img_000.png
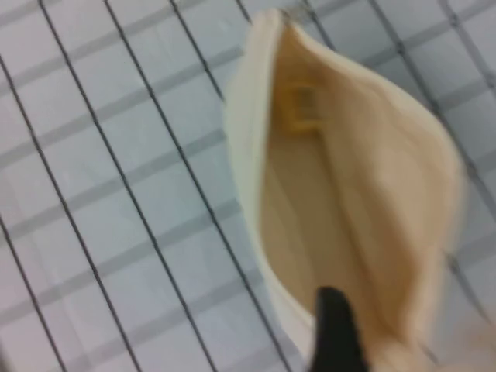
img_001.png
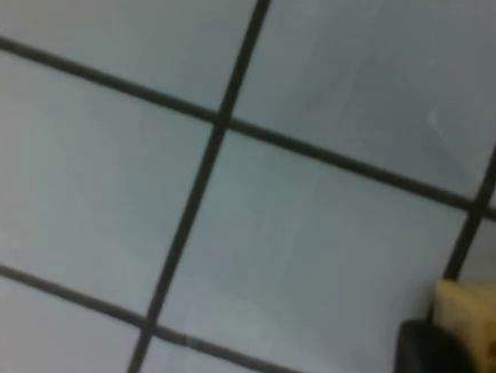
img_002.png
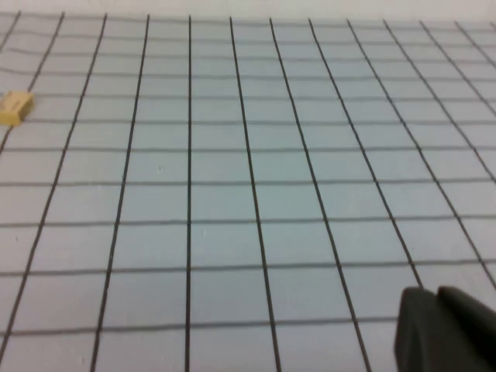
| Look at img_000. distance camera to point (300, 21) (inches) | 14 |
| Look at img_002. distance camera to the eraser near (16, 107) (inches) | 16 |
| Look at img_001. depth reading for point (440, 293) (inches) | 6 |
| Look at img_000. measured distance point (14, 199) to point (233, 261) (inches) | 6 |
